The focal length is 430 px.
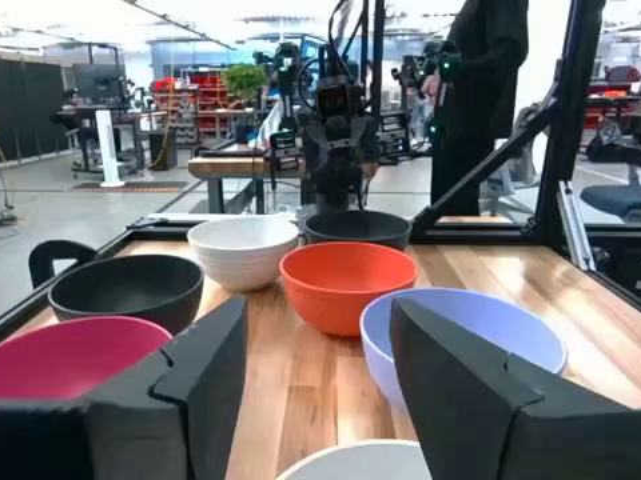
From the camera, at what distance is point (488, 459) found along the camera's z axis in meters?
0.066

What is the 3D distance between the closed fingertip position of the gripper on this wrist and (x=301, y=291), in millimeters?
330

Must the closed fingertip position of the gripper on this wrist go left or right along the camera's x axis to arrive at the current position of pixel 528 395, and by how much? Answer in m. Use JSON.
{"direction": "right", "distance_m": 0.027}

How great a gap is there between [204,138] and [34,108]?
2.120 meters

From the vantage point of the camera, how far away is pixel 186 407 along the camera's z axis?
0.060m

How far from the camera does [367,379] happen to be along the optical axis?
0.404 meters

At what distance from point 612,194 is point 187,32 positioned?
13.398 ft

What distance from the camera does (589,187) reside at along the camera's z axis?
3049 mm

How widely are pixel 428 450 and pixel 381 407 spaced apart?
301mm

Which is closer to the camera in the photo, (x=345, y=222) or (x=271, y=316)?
(x=271, y=316)

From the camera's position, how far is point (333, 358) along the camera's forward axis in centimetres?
43.7

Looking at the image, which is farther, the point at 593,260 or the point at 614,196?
the point at 614,196

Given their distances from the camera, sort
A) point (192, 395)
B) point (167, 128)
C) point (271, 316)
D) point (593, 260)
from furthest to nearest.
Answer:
point (167, 128), point (593, 260), point (271, 316), point (192, 395)

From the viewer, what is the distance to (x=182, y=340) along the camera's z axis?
0.256ft

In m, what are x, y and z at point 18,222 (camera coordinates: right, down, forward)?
(-2.825, -0.169, 3.806)

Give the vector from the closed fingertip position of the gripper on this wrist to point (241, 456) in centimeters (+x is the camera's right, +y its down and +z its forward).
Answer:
(-6.0, 13.9, 20.0)

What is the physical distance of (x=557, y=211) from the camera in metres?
0.744

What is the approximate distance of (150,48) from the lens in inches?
178.81

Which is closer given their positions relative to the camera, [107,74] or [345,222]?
[345,222]

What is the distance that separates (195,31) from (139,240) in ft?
14.197

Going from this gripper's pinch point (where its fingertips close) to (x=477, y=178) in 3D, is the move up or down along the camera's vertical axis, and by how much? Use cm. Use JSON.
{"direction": "up", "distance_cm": 12.3}

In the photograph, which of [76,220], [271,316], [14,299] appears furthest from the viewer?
[76,220]

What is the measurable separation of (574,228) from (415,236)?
9.55 inches

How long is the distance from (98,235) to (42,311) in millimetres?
3222

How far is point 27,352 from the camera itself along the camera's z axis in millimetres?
308

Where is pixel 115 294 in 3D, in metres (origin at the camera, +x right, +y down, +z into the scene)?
(-0.235, 0.062, 0.478)

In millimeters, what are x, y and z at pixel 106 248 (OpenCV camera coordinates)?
(-360, 15, 699)
